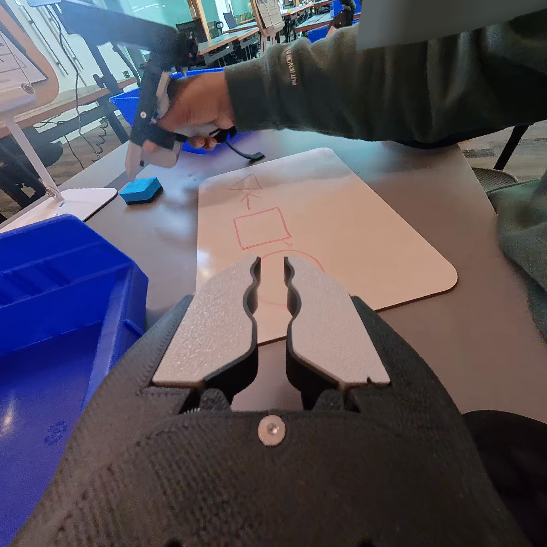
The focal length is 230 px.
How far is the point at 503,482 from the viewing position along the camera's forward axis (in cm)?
10.3

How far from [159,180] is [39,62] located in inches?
8.31

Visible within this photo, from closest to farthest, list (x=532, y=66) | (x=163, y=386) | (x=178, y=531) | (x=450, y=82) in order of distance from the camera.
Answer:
(x=178, y=531), (x=163, y=386), (x=532, y=66), (x=450, y=82)

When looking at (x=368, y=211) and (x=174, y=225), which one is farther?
(x=174, y=225)

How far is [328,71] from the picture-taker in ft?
0.868

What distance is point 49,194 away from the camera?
416 millimetres

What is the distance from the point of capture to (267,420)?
5.2cm

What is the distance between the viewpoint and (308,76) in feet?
0.886

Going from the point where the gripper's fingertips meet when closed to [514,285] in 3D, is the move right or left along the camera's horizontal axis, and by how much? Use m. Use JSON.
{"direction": "right", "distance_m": 0.189}

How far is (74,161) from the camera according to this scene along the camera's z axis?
314.1 cm

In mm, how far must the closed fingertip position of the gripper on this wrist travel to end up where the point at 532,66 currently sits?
316

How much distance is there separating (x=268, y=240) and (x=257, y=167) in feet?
0.630

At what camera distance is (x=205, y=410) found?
5.6 centimetres

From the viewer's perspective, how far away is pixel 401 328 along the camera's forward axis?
173mm

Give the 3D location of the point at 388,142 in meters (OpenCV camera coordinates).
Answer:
(0.193, -0.220, 0.386)

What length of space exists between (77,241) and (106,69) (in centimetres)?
82.6

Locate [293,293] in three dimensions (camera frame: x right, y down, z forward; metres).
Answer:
(0.008, 0.008, 0.100)

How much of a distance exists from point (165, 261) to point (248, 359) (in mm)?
238

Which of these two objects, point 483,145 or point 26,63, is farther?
point 483,145

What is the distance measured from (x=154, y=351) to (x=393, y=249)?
0.727 feet

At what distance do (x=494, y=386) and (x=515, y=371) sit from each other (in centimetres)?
1.9

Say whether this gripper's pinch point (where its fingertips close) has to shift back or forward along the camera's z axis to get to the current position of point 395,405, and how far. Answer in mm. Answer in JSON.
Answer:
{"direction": "back", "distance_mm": 86}

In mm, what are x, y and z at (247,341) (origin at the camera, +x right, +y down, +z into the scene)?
(-9, 22, 75)

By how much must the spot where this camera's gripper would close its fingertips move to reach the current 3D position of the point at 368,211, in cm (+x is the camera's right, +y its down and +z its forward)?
(11.1, -6.3, 12.2)

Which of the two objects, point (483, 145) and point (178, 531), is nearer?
point (178, 531)

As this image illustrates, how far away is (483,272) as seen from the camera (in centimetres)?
19.1

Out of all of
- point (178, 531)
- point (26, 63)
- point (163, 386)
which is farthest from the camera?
point (26, 63)
